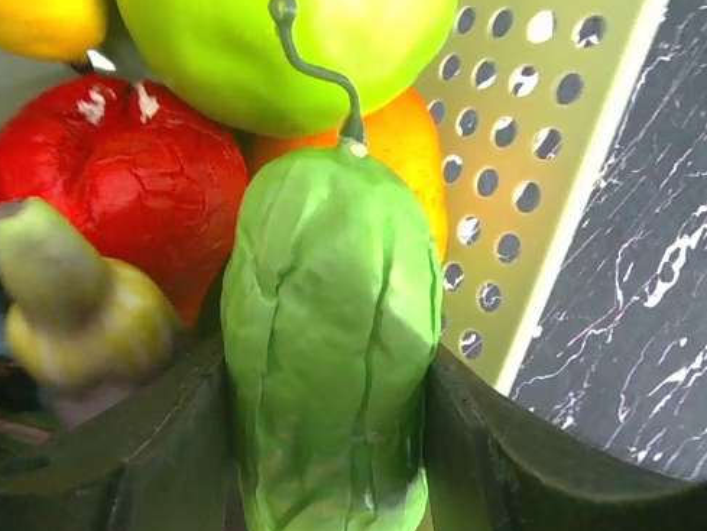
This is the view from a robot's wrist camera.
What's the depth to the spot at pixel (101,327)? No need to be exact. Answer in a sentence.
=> Measured from the camera, the spot at pixel (101,327) is 111 mm away.
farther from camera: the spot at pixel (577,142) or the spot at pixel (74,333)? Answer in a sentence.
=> Between the spot at pixel (577,142) and the spot at pixel (74,333), the one lying at greater depth is the spot at pixel (577,142).
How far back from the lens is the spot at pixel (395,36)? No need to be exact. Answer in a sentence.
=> The camera is separated from the spot at pixel (395,36) by 122 mm.
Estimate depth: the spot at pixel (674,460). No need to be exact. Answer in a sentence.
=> As far as I can tell, the spot at pixel (674,460) is 437 mm from the camera.
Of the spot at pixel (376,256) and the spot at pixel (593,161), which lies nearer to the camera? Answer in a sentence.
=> In the depth comparison of the spot at pixel (376,256) and the spot at pixel (593,161), the closer one is the spot at pixel (376,256).
